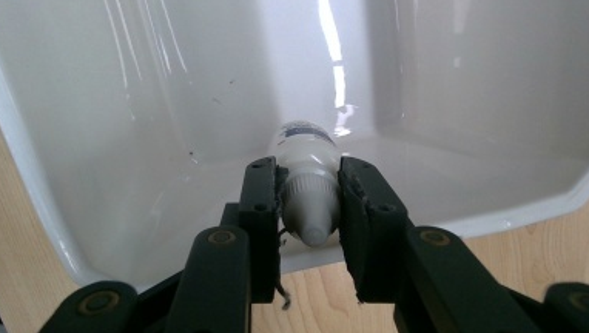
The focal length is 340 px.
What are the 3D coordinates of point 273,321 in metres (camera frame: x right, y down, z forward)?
(-0.017, 0.122, 0.262)

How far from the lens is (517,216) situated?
0.110m

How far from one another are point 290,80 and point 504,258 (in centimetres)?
21.8

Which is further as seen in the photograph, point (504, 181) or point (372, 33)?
point (372, 33)

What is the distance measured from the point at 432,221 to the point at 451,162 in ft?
0.177

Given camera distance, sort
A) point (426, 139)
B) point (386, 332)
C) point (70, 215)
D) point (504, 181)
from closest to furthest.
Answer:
point (70, 215) < point (504, 181) < point (426, 139) < point (386, 332)

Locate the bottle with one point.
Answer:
(309, 174)

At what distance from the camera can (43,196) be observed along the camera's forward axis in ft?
0.310

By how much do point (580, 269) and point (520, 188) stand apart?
9.38 inches

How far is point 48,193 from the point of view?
0.095 m

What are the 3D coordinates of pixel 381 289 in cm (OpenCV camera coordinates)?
(2.1, 2.9, 8.0)

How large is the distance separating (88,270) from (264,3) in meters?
0.171

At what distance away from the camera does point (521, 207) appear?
0.358ft

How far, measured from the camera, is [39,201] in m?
0.094

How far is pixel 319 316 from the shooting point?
26.6 cm

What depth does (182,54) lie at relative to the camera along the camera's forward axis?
0.204 meters

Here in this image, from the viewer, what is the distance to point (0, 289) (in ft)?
0.759
